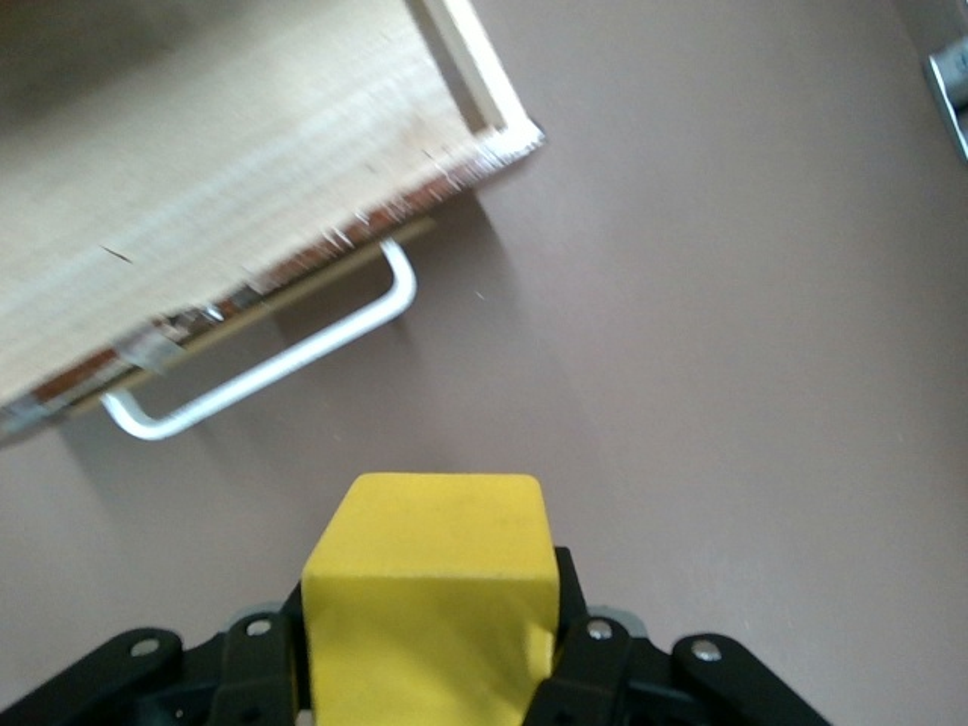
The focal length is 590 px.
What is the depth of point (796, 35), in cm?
42.2
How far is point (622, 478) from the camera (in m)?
0.450
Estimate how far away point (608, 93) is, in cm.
42.4
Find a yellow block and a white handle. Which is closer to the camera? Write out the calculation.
Yellow block: pixel (431, 570), depth ≈ 10.8 cm
White handle: pixel (381, 310), depth ≈ 28.9 cm
Compare the depths: 10.8 < 28.9
Closer to the camera: yellow block
